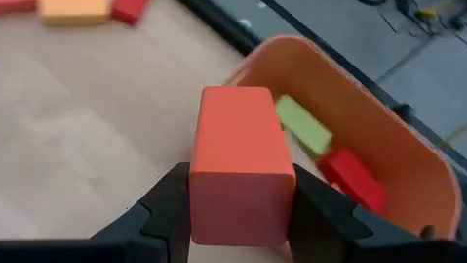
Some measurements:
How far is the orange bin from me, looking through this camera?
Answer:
0.298 metres.
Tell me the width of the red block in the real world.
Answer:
0.028 metres.
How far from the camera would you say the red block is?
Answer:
0.089 metres.
